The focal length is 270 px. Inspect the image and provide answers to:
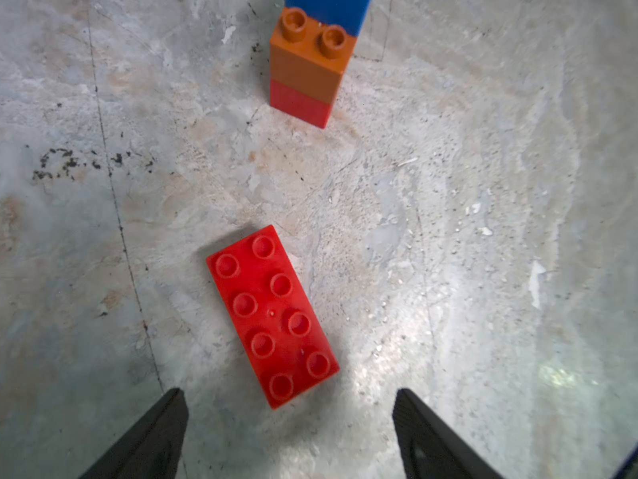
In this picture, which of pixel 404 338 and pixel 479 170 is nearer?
pixel 404 338

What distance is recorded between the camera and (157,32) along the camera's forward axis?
0.447ft

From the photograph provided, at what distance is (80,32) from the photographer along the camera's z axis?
5.08 inches

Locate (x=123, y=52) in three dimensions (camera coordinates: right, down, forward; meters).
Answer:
(-0.103, -0.092, 0.131)

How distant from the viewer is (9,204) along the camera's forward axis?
111 mm

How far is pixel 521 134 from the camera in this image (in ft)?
0.54

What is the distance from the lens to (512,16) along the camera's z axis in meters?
0.17

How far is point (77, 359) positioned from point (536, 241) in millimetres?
232

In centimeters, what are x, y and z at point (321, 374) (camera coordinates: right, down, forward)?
(0.0, 4.9, 10.5)

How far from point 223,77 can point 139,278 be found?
105 millimetres

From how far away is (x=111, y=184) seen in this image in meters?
0.12

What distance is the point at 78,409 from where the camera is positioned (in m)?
0.10

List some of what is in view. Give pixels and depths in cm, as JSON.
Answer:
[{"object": "red eight-stud brick", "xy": [272, 317], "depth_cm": 10.9}]

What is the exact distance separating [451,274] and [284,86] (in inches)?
4.67

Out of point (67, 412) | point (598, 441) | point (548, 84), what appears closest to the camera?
point (67, 412)

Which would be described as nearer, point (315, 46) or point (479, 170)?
point (315, 46)

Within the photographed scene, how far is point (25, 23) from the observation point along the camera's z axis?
125 mm
